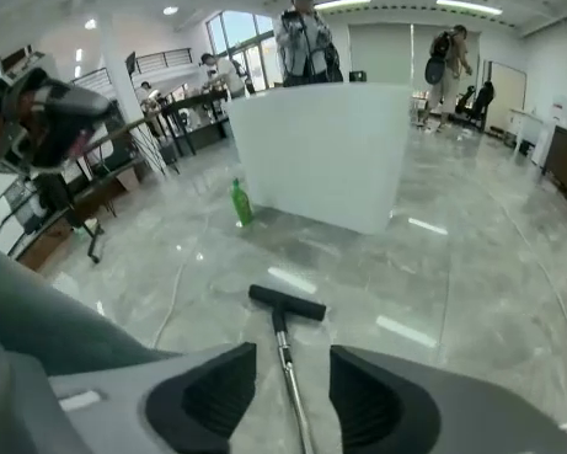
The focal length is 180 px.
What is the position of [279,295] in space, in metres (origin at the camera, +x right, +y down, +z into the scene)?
(-0.013, 0.220, 0.566)

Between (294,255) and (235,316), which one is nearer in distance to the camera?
(235,316)

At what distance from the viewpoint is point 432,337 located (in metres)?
0.404

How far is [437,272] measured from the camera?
56.9cm

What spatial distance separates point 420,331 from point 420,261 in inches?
11.59

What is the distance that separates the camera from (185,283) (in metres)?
0.728

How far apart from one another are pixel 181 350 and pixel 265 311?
12.78 inches

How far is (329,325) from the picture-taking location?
1.661 feet

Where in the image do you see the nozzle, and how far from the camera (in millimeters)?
(287, 303), 545 millimeters

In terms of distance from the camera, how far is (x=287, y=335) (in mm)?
492

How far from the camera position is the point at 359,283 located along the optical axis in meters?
0.602

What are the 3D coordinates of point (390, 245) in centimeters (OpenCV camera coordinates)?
(45.1, 6.9, 71.2)

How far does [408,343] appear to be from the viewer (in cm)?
40.9

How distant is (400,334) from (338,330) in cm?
19.2

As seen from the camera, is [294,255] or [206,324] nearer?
[206,324]

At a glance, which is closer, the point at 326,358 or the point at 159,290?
the point at 326,358

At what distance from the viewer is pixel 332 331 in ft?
1.605

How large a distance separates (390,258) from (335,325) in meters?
0.355
